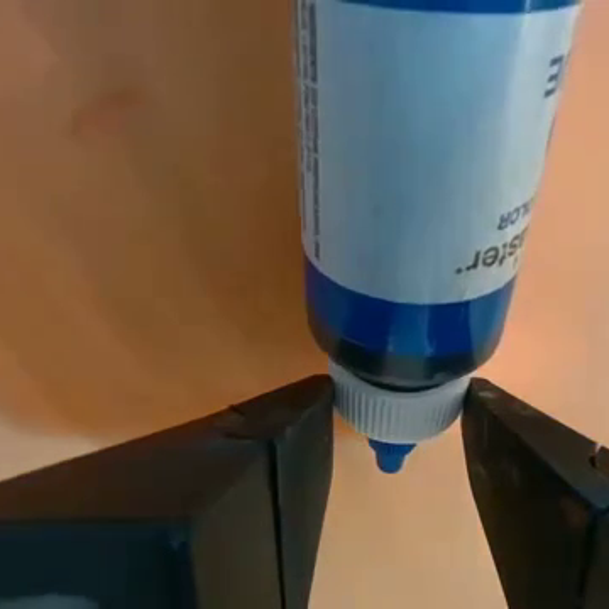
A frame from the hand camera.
- Check the distance from my fingertips to the bottle.
[1] 6.6 centimetres [2] 3.9 centimetres
- [1] 6.6 centimetres
